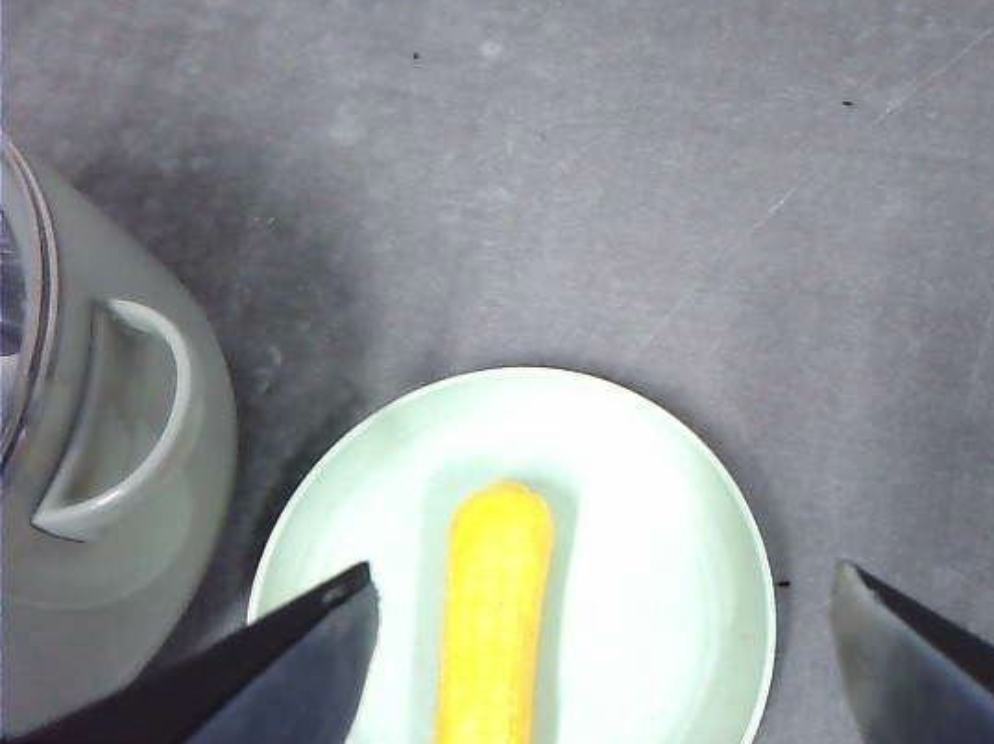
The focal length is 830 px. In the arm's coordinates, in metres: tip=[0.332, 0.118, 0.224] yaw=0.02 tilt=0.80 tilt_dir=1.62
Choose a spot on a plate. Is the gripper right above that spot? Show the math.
Plate: at (658, 617)
Where the gripper would land: (612, 710)
Gap right in the image: about 0.019 m
Gap up in the image: about 0.036 m
Image right, in the arm's axes = (cos(yaw), sin(yaw)) = (cos(0.02), sin(0.02)) = (1.000, 0.020)
Image up, in the arm's axes = (-sin(yaw), cos(yaw)) = (-0.020, 1.000)
Move = gap right * image right + gap up * image up = 0.019 * (1.000, 0.020) + 0.036 * (-0.020, 1.000) = (0.018, 0.036) m
New position = tip + move = (0.332, 0.118) + (0.018, 0.036) = (0.350, 0.154) m
Length of the move = sqrt(0.018^2 + 0.036^2) = 0.040 m
Lined up (within 0.02 m)? 0.040 >= 0.02, so no
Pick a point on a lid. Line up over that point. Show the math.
Lid: at (26, 239)
Where the gripper would land: (612, 710)
Gap right in the image: about -0.181 m
Gap up in the image: about 0.124 m
Image right, in the arm's axes = (cos(yaw), sin(yaw)) = (cos(0.02), sin(0.02)) = (1.000, 0.020)
Image up, in the arm's axes = (-sin(yaw), cos(yaw)) = (-0.020, 1.000)
Move = gap right * image right + gap up * image up = -0.181 * (1.000, 0.020) + 0.124 * (-0.020, 1.000) = (-0.183, 0.120) m
New position = tip + move = (0.332, 0.118) + (-0.183, 0.120) = (0.149, 0.238) m
Length of the move = sqrt((-0.183)^2 + 0.120^2) = 0.219 m
Lined up to begin with (within 0.02 m)? 0.219 >= 0.02, so no
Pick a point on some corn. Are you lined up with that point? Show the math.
Corn: at (503, 534)
Where the gripper would land: (612, 710)
Gap right in the image: about -0.041 m
Gap up in the image: about 0.059 m
Image right, in the arm's axes = (cos(yaw), sin(yaw)) = (cos(0.02), sin(0.02)) = (1.000, 0.020)
Image up, in the arm's axes = (-sin(yaw), cos(yaw)) = (-0.020, 1.000)
Move = gap right * image right + gap up * image up = -0.041 * (1.000, 0.020) + 0.059 * (-0.020, 1.000) = (-0.042, 0.058) m
New position = tip + move = (0.332, 0.118) + (-0.042, 0.058) = (0.290, 0.176) m
Length of the move = sqrt((-0.042)^2 + 0.058^2) = 0.072 m
Lined up (within 0.02 m)? 0.072 >= 0.02, so no
